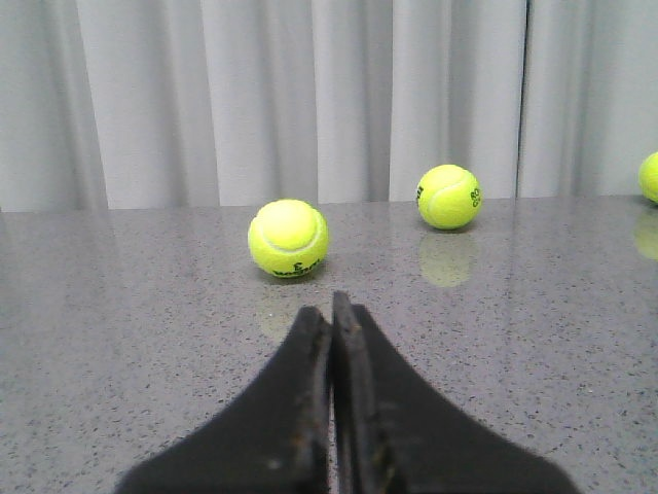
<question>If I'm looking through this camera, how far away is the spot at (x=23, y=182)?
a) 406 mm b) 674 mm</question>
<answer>b) 674 mm</answer>
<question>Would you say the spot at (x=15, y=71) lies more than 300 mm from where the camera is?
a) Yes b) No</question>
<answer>a) Yes</answer>
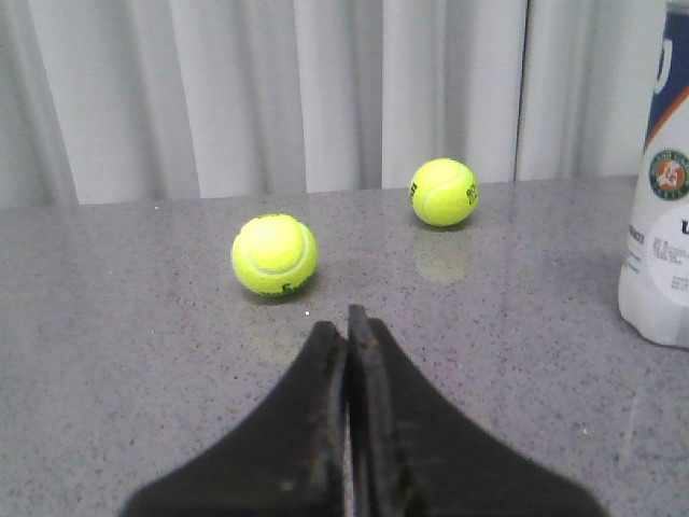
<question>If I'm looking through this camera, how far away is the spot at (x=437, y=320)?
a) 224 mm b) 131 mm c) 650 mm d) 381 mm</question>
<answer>d) 381 mm</answer>
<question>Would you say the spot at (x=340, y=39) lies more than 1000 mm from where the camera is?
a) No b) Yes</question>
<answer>a) No</answer>
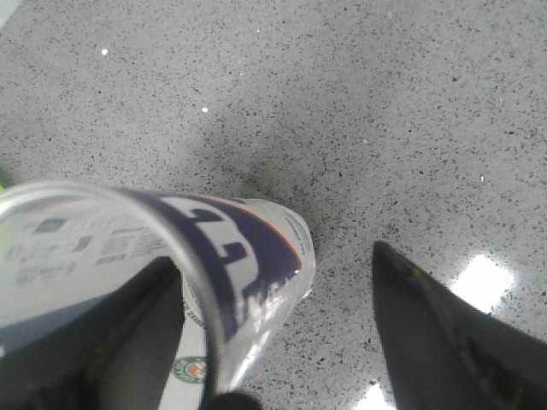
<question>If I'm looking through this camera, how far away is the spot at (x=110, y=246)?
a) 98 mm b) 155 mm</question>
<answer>b) 155 mm</answer>
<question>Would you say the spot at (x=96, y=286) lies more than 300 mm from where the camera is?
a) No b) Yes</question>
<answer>a) No</answer>
